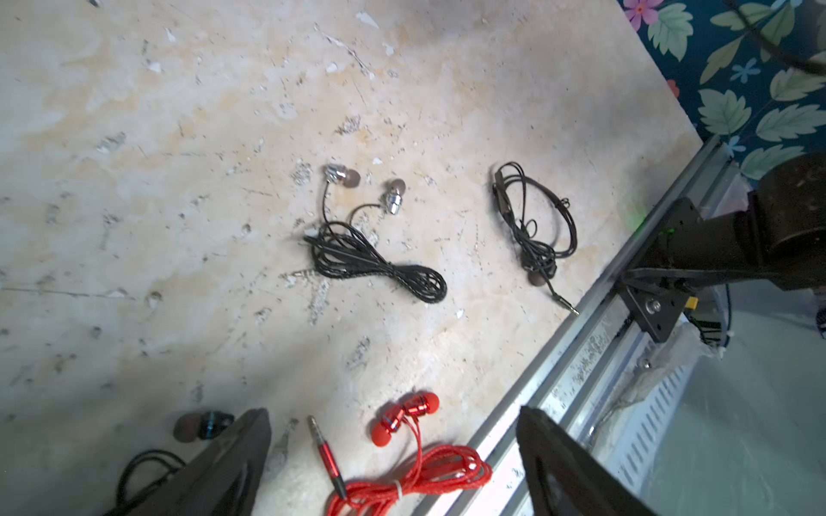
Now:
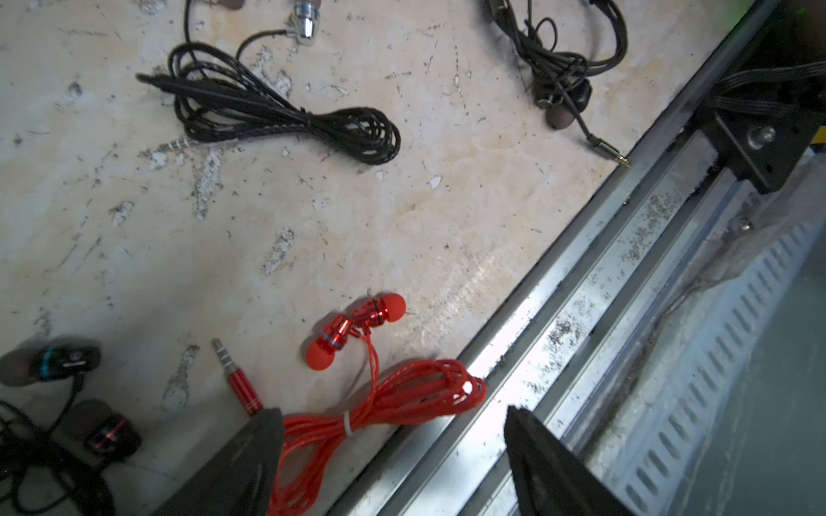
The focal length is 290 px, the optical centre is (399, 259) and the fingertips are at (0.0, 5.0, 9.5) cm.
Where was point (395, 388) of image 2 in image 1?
[429, 465]
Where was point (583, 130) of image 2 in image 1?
[550, 289]
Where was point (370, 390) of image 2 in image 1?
[412, 465]
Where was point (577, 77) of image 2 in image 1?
[549, 259]
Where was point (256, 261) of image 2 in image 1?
[343, 359]
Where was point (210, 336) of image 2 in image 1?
[307, 413]
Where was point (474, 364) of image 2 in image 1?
[477, 450]
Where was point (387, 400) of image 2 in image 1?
[424, 474]
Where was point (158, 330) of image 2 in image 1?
[272, 405]
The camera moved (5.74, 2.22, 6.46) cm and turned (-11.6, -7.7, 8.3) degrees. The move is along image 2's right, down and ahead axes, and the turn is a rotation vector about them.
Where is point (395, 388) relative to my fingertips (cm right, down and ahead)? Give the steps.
In image 1: (429, 465)
Lens distortion: small
Without the rotation = (429, 465) rotated by (11.6, 7.7, -8.3) degrees = (487, 383)
Shift in x = 487 - 395 = 92 px
Pixels from centre = 487 - 399 = 88 px
Depth = (focal length * move right - pixels from centre * move ahead) / shift = (290 * 5.74 - 88 * 6.46) / 92 = (1664.6 - 568.48) / 92 = 1096.12 / 92 = 11.9 cm
Right of the camera: about -0.2 cm
Down from the camera: about 5.0 cm
From the fingertips = (right, down, depth) - fingertips = (-0.2, 5.0, 11.9) - (0.0, 5.0, 9.5) = (-0.2, 0.0, 2.4) cm
Would the fingertips close on that exact spot? no
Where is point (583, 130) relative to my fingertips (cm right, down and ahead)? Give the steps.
In image 1: (550, 289)
Lens distortion: small, but non-square pixels can throw off triangulation
Depth: about 15.7 cm
Right of the camera: about 10.0 cm
Down from the camera: about -6.6 cm
From the fingertips = (right, down, depth) - fingertips = (10.0, -6.6, 15.7) - (0.0, 5.0, 9.5) = (10.0, -11.6, 6.2) cm
Would the fingertips close on that exact spot? no
